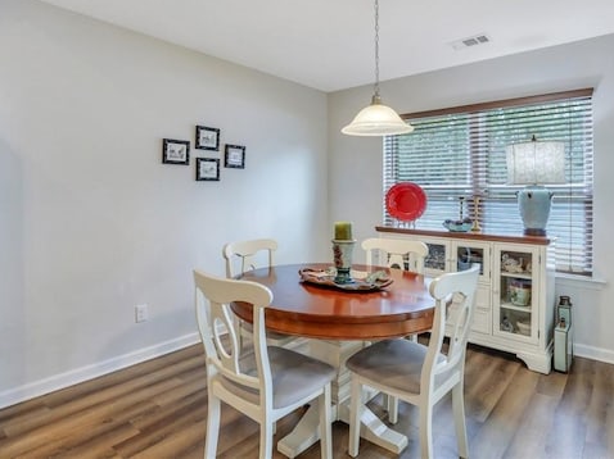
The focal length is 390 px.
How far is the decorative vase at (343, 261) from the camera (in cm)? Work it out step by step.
Edges: (343, 240), (341, 283)
Actual size ≈ 23.2 cm
Size in the image = √((343 - 341)² + (283 - 240)²) = 43 px
Depth = focal length · actual size / size in the image = 390 · 23.2 / 43 = 210.4 cm
